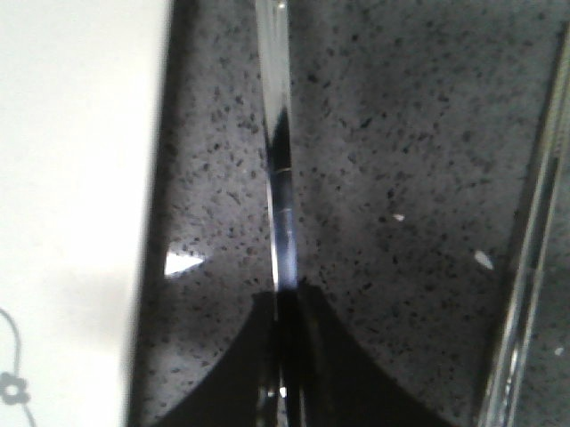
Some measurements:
Work out how far the slim silver utensil near (278, 160) is from the camera's viewpoint.
Approximately 117 millimeters
How far off is the spot at (411, 199) from the spot at (526, 238)?
Approximately 38 millimeters
